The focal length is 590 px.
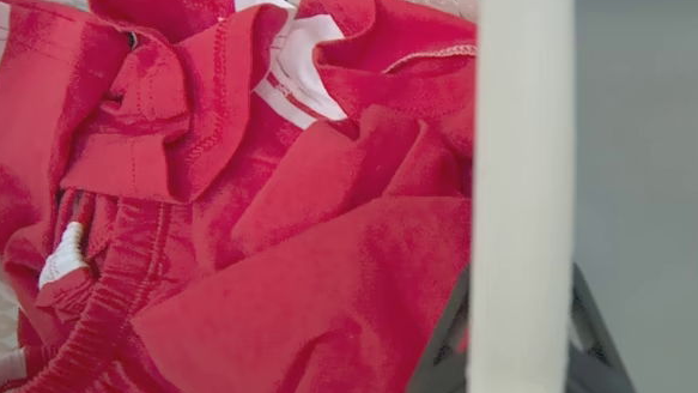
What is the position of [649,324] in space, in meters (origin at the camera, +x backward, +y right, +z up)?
(-0.167, 0.091, -0.040)

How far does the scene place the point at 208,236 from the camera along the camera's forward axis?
22.7 centimetres

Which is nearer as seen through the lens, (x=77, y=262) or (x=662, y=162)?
(x=662, y=162)

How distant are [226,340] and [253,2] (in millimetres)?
116

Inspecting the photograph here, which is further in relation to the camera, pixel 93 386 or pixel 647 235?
pixel 93 386

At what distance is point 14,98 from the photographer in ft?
0.786

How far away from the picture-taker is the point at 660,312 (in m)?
0.165

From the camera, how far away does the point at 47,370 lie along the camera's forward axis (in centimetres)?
22.3

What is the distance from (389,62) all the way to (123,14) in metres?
0.095

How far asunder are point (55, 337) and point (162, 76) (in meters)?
0.098

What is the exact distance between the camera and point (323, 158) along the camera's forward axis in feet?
0.672

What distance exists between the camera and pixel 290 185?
209 millimetres

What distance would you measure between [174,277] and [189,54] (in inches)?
3.09

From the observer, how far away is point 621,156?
0.183 metres

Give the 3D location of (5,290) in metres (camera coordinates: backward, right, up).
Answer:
(-0.237, -0.114, -0.033)

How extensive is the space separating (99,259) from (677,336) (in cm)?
19.6

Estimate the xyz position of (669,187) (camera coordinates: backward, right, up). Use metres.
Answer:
(-0.171, 0.099, 0.003)

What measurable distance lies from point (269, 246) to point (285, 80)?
0.059 meters

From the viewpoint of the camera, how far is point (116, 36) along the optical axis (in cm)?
23.6

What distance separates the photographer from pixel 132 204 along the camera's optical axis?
9.14 inches
